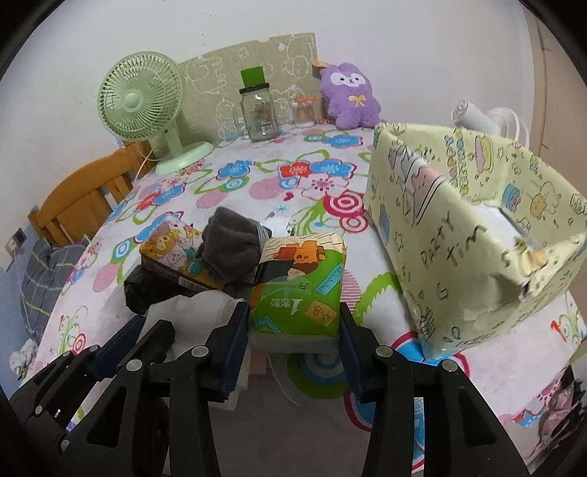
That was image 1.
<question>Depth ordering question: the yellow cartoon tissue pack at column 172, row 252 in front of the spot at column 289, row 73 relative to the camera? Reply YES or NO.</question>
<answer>YES</answer>
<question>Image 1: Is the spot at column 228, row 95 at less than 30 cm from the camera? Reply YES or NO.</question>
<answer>NO</answer>
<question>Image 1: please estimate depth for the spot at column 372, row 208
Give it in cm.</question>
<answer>19.8</answer>
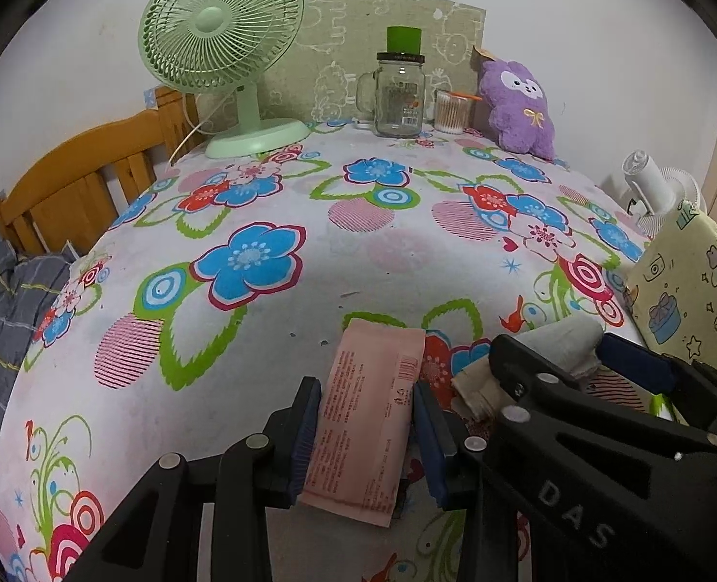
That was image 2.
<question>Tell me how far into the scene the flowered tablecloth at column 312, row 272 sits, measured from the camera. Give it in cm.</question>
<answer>18.8</answer>
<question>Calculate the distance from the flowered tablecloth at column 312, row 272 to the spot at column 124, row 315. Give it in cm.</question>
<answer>14.1</answer>
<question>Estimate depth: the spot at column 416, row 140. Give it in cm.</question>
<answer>41.4</answer>
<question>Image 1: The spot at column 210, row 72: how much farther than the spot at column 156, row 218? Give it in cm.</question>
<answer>14.1</answer>
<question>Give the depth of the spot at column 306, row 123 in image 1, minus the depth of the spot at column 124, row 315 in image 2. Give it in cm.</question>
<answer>36.9</answer>
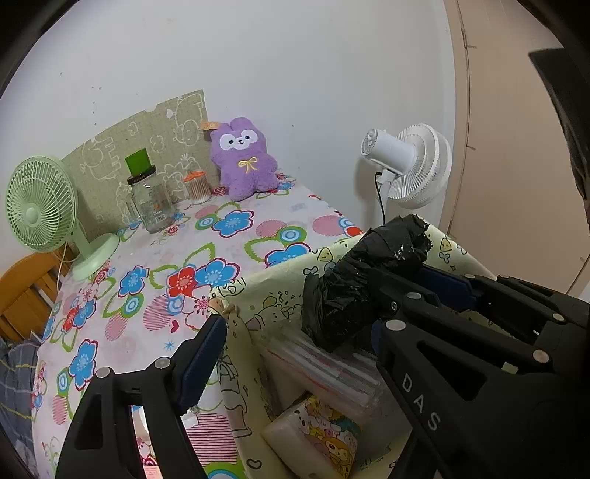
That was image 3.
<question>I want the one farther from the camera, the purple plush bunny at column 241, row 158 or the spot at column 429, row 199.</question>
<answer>spot at column 429, row 199</answer>
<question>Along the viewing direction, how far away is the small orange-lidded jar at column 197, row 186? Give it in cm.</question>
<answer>49.4</answer>
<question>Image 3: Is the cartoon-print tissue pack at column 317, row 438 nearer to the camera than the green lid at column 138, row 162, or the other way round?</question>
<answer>cartoon-print tissue pack</answer>
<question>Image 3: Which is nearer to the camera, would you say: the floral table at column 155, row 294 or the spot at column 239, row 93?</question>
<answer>floral table at column 155, row 294</answer>
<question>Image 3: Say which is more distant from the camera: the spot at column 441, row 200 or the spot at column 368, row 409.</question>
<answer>spot at column 441, row 200</answer>
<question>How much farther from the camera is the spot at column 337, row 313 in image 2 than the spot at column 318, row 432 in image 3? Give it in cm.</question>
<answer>6.9</answer>
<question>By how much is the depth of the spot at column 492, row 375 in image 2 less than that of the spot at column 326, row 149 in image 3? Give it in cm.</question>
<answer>55.4</answer>
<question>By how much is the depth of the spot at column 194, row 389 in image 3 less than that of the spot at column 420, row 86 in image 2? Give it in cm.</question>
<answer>30.0</answer>
